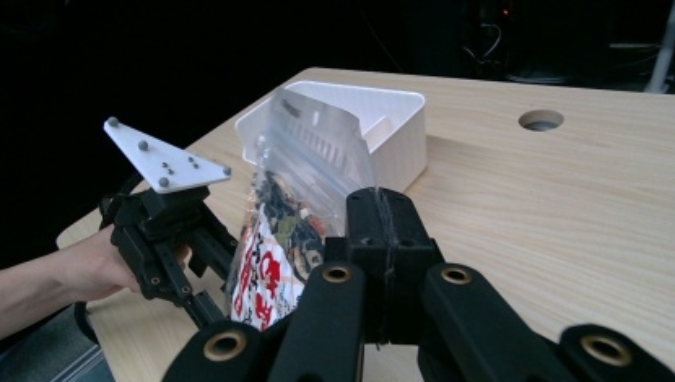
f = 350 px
Next: point column 459, row 56 or the bag near column 280, row 231, which is closer to the camera?
The nearer one is the bag near column 280, row 231.
How far back from the lens is point column 602, row 132, in meters? Roughly is fine.
0.39 m from the camera.
I'm checking: point column 558, row 182 further than 0.2 m from the camera?
yes
Does point column 262, row 153 lie farther from the camera than point column 529, row 343?
yes
How much further from the camera does point column 501, row 57 appear to be than point column 204, row 176, in meters? Roughly is fine.
1.37 m more distance.
Using depth, how far is the bag near column 280, row 231 from point column 602, row 132, in meters? Roughly is fine.
0.40 m
